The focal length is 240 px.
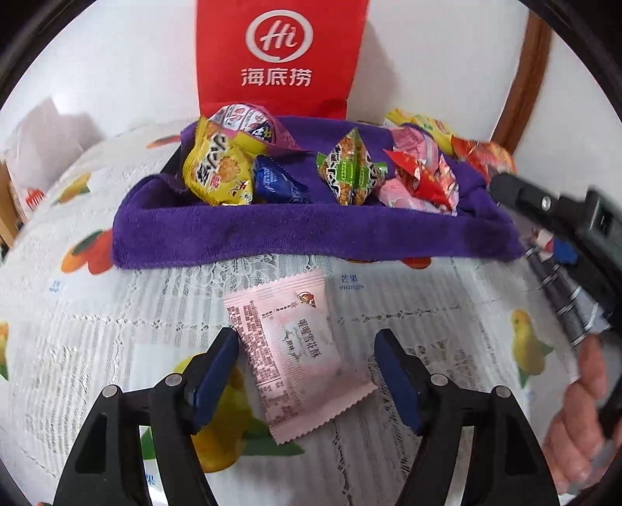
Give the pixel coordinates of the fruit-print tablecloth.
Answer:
(97, 331)

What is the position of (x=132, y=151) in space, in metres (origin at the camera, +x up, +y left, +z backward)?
(0.183, 0.268, -0.260)

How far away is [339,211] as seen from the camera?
0.463ft

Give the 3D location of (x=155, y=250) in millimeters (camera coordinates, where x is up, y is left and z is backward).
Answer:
(13, 99, -134)

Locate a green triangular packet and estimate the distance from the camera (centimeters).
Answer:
[350, 171], 16.6 centimeters

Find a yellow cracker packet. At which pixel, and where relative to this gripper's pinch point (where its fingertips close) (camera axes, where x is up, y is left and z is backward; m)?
(218,171), offset (0.103, 0.061, -0.017)

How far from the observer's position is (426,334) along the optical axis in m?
0.134

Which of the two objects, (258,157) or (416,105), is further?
(416,105)

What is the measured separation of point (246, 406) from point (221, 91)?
36.2 cm

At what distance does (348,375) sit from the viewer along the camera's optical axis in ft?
0.378

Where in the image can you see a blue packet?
(278, 181)

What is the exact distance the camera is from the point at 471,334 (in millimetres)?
136

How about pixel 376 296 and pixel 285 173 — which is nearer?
pixel 376 296

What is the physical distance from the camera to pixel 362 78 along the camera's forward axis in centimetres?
34.0

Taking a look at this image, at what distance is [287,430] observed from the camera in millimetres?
94

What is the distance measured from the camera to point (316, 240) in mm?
150

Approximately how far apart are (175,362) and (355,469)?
0.346 feet

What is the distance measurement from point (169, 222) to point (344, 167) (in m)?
0.129

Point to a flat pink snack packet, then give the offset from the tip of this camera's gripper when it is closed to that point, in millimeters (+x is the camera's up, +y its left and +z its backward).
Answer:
[290,358], offset (-10, 8, 14)

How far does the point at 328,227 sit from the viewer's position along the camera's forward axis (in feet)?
0.476

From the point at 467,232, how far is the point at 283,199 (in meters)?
0.149

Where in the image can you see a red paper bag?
(280, 55)

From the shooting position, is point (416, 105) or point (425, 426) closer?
point (425, 426)
